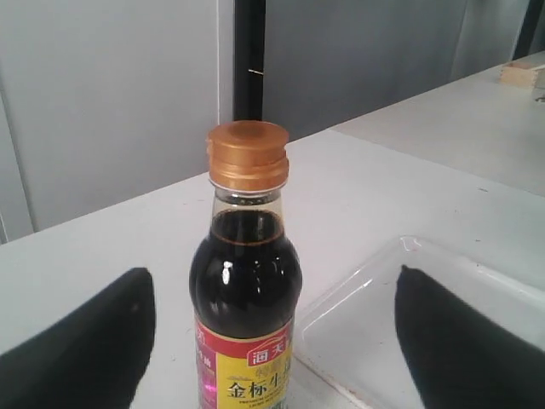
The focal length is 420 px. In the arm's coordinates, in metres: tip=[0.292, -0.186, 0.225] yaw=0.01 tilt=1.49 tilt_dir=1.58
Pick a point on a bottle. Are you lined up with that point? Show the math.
Bottle: at (248, 290)
Going straight down, the gripper lands: below the picture
Offset right in the picture ~ -0.011 m
Offset up in the picture ~ 0.080 m
Picture right, in the arm's axes = (cos(yaw), sin(yaw)) = (cos(0.01), sin(0.01)) = (1.000, 0.010)
Picture up, in the arm's axes = (-sin(yaw), cos(yaw)) = (-0.010, 1.000)
Move = offset right * picture right + offset up * picture up = -0.011 * (1.000, 0.010) + 0.080 * (-0.010, 1.000) = (-0.012, 0.080) m
New position = tip + move = (0.292, -0.186) + (-0.012, 0.080) = (0.280, -0.106) m
Distance to move = sqrt((-0.012)**2 + 0.080**2) = 0.081 m
Lined up (within 0.02 m)? 0.081 >= 0.02, so no
